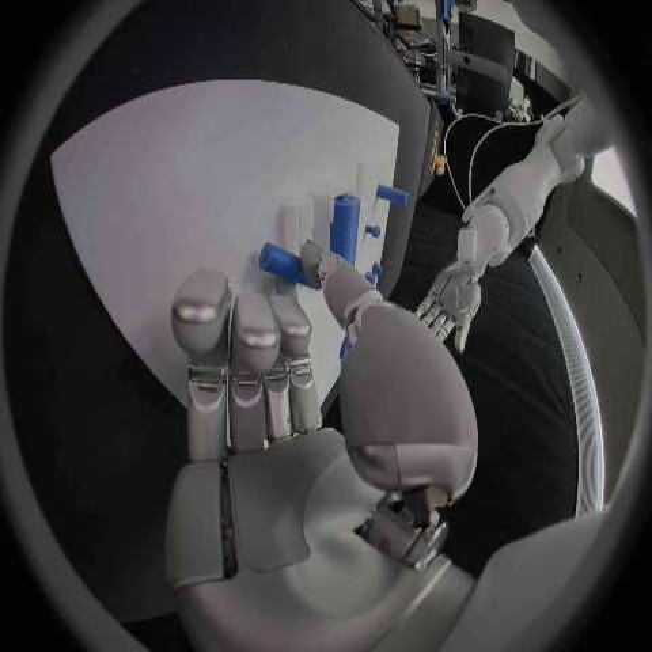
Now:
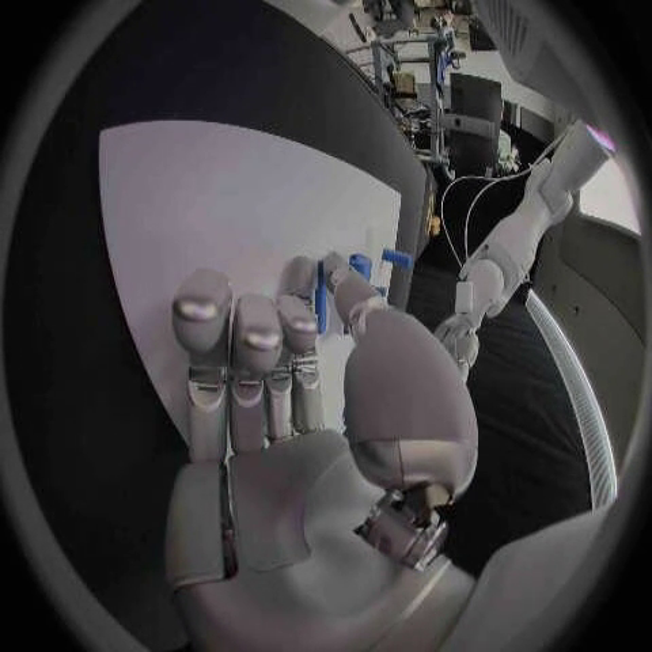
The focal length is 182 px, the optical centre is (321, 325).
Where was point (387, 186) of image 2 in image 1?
[386, 119]
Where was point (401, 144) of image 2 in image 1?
[403, 76]
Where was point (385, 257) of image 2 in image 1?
[380, 194]
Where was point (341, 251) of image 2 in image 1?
[333, 191]
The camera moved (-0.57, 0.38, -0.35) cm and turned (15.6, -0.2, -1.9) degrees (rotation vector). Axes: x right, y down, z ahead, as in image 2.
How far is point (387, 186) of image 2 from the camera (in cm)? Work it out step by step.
Same point in image 1: (386, 119)
Lens distortion: too large to triangulate
Depth ≈ 23.7 cm
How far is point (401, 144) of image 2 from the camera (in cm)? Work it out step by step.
Same point in image 1: (403, 76)
Lens distortion: too large to triangulate
Depth ≈ 24.3 cm
